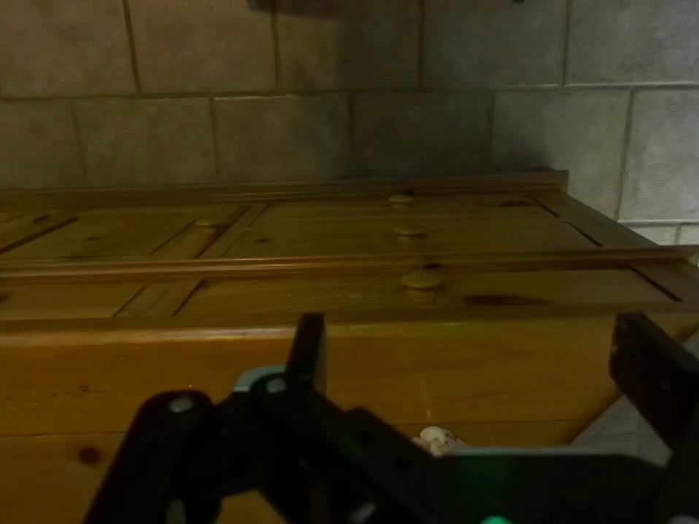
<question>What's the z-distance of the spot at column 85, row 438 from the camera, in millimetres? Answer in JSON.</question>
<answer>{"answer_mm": 442}</answer>
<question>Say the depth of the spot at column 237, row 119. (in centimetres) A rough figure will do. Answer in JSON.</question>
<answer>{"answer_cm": 122}</answer>
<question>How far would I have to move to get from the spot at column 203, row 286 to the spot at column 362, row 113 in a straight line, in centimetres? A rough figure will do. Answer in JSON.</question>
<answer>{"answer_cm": 69}</answer>
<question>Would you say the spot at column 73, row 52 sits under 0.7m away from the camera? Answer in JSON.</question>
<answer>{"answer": false}</answer>
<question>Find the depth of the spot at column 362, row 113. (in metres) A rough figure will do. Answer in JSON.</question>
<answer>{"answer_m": 1.21}</answer>
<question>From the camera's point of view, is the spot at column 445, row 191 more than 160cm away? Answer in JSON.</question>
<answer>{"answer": false}</answer>
